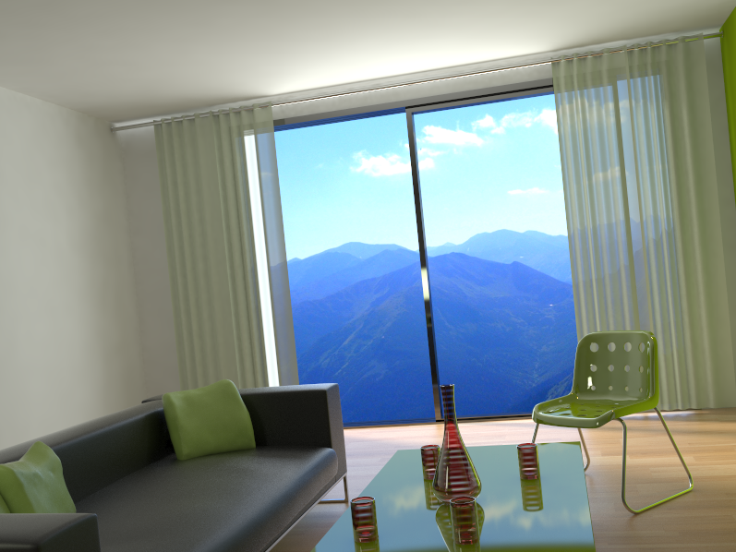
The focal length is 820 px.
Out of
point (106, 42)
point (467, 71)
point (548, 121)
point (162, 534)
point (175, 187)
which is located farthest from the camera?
point (548, 121)

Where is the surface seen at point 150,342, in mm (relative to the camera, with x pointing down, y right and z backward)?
(549, -1804, -6769)

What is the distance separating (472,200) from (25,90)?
309 inches

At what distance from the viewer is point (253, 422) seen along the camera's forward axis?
13.4ft

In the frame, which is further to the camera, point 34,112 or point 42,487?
point 34,112

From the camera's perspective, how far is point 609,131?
19.1ft

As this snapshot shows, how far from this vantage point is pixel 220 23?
4.57 meters

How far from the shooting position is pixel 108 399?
6.22 meters

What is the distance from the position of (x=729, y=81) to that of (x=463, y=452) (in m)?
4.06

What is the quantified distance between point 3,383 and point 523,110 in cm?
899

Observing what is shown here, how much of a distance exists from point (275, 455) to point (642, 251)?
3.25 metres

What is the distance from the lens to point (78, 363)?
19.3ft

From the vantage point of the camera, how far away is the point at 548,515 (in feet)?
8.26

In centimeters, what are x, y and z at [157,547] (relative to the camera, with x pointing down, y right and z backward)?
(84, -65, -251)

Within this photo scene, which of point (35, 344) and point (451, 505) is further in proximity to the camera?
point (35, 344)

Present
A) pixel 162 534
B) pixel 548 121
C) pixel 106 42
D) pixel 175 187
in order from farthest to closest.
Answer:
pixel 548 121 → pixel 175 187 → pixel 106 42 → pixel 162 534

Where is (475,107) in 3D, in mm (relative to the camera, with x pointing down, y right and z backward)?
(-2514, 1598, -12317)

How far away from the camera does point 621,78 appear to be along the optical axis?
5.80m

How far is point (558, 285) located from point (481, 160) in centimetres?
218

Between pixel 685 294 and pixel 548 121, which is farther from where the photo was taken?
pixel 548 121

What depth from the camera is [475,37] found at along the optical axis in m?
5.34

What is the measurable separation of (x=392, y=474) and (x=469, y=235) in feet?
30.5

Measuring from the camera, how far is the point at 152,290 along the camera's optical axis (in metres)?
6.76
